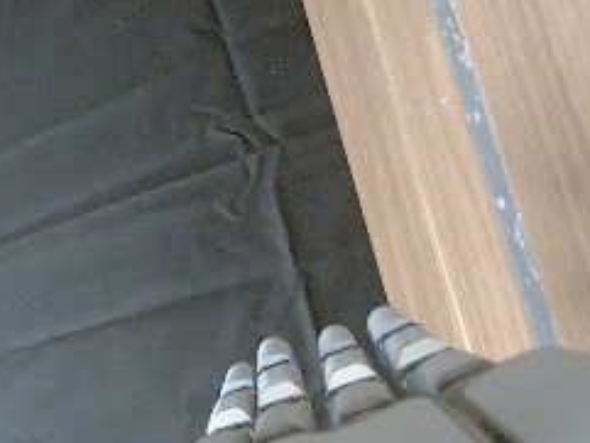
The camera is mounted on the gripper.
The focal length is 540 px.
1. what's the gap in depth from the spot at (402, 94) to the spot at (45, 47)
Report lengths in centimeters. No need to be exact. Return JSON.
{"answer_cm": 21}
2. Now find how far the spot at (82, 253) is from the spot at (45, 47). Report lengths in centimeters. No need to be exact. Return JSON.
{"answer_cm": 21}
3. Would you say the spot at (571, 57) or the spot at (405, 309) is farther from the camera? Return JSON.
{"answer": "spot at (405, 309)"}
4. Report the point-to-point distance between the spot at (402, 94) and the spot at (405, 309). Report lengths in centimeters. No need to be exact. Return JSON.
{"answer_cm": 17}
